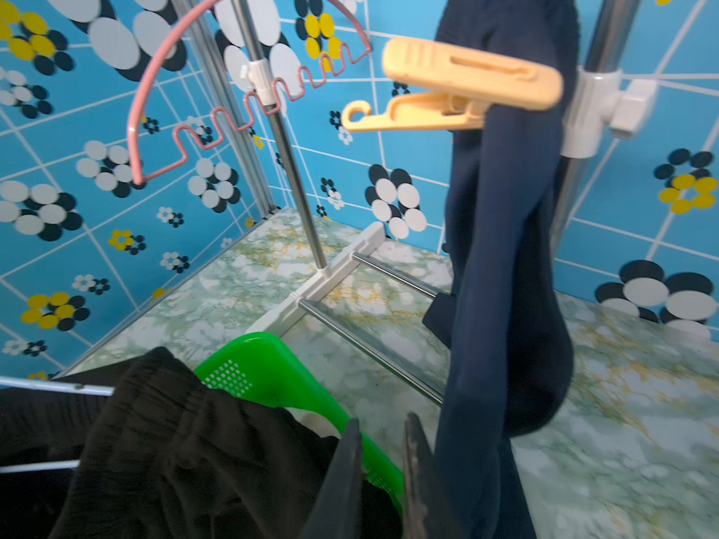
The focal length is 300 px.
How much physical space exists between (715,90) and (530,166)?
0.43 metres

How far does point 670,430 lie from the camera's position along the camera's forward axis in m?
0.39

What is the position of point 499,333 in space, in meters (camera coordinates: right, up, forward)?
(0.052, -0.022, 0.109)

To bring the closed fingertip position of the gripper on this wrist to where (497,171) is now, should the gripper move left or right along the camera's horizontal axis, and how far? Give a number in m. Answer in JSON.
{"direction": "right", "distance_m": 0.043}

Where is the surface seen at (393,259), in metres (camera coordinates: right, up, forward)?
(0.084, 0.022, 0.705)

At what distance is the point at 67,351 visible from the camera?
681 mm

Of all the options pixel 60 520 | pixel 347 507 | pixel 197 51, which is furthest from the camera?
pixel 197 51

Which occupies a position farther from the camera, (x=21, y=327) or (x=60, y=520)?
(x=21, y=327)

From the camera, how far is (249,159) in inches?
34.35

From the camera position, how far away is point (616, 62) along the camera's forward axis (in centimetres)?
17.9

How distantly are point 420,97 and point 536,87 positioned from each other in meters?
0.04

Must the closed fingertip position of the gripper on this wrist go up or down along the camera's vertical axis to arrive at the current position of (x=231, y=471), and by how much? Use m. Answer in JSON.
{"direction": "down", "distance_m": 0.066}

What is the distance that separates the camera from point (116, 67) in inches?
24.17

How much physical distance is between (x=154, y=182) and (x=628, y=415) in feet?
3.26

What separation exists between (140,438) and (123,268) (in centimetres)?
68.8

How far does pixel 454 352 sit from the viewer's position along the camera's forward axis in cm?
12.6

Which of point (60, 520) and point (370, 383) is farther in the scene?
point (370, 383)

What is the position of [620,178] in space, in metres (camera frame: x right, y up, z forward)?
(0.371, 0.121, 0.413)

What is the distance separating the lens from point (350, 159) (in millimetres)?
678

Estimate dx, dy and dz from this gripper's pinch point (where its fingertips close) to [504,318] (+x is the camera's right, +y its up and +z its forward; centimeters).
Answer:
(4.9, 3.2, 1.2)

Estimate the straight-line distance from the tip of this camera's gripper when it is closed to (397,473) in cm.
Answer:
28.3

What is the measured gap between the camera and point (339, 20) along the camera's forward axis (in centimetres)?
51.5

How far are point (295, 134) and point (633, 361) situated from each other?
78.1cm

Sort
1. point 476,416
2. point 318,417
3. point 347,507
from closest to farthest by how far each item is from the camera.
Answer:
point 347,507, point 476,416, point 318,417

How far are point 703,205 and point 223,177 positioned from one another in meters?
0.97

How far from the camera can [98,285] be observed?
2.278 ft

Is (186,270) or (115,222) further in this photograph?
(186,270)
